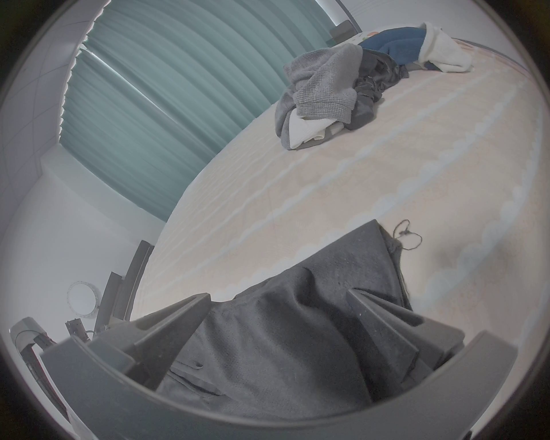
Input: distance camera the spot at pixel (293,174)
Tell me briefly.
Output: The spot at pixel (293,174) appears at a camera distance of 22.6 centimeters.
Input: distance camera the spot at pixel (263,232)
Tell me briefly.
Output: The spot at pixel (263,232) appears at a camera distance of 19.8 centimeters.
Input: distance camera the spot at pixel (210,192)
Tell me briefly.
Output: The spot at pixel (210,192) appears at a camera distance of 52.7 centimeters.
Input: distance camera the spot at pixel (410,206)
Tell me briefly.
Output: The spot at pixel (410,206) appears at a camera distance of 9.5 centimeters.
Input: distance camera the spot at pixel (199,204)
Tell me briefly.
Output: The spot at pixel (199,204) appears at a camera distance of 56.1 centimeters.
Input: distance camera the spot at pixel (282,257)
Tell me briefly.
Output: The spot at pixel (282,257) appears at a camera distance of 15.6 centimeters.
